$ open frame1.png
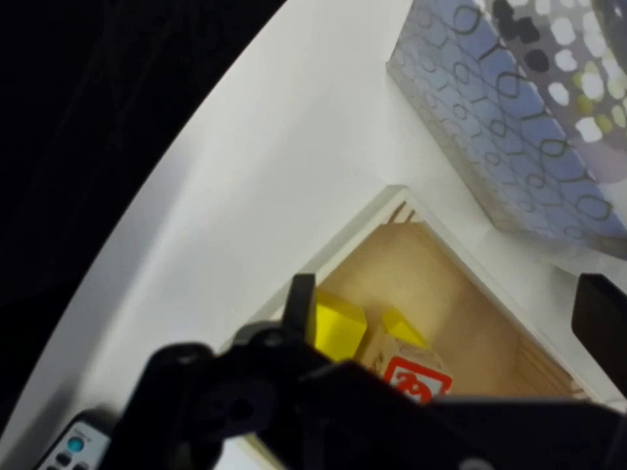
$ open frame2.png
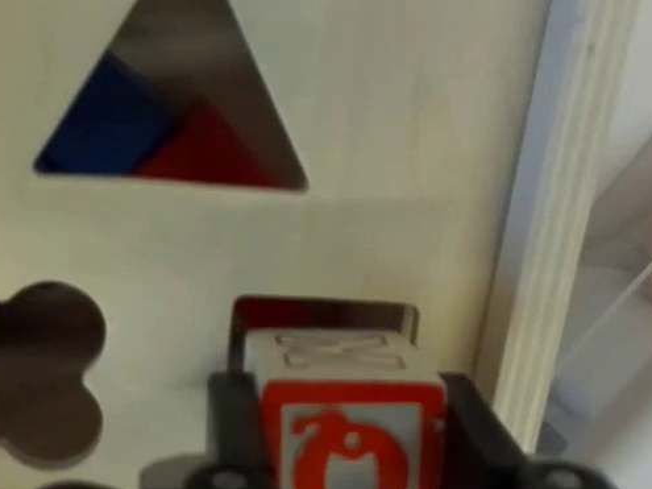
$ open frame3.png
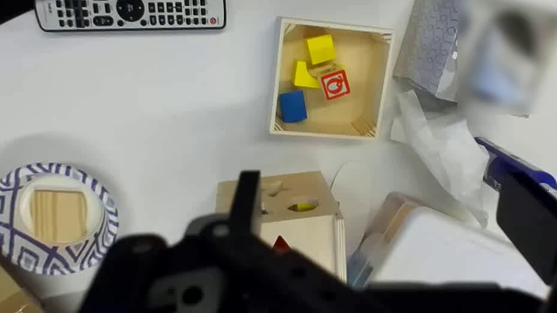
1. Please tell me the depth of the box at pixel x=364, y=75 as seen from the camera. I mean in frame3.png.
55.6 centimeters
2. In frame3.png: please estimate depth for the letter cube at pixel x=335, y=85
49.5 centimeters
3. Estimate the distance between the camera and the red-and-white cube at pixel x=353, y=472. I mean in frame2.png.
15.7 centimeters
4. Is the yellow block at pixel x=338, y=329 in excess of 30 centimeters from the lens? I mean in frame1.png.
no
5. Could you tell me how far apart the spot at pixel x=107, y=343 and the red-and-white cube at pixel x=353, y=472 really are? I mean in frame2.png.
5.3 centimeters
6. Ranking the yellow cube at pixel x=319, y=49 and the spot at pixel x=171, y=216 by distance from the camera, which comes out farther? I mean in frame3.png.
the spot at pixel x=171, y=216
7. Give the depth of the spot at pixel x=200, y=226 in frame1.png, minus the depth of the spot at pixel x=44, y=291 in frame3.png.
-35.8 centimeters
